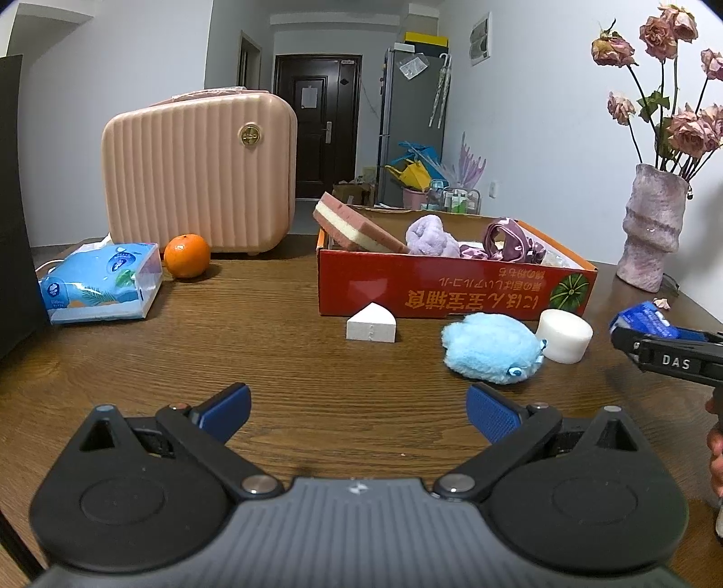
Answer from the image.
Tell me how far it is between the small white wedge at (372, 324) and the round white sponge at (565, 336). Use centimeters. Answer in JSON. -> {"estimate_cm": 18.7}
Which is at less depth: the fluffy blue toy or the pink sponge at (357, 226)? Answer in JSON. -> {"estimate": "fluffy blue toy"}
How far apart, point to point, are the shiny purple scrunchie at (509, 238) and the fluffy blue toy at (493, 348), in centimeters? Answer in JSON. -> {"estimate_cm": 13.3}
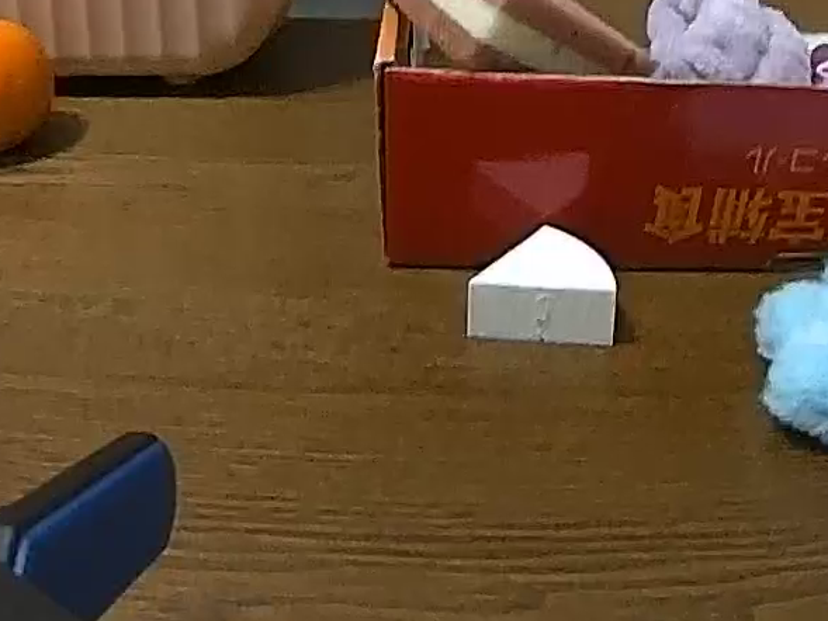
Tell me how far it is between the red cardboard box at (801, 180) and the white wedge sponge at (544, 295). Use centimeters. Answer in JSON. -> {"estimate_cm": 9.9}
